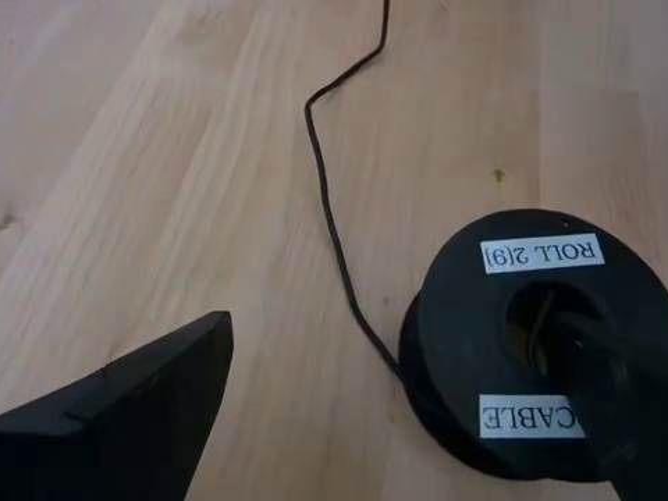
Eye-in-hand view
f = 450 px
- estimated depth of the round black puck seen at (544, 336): 109 mm
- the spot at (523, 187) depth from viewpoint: 164 mm
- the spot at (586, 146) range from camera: 174 mm
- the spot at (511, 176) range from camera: 167 mm
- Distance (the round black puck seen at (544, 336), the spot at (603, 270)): 22 mm
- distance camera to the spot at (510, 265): 112 mm
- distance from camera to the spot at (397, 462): 122 mm
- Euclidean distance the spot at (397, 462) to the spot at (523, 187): 106 mm
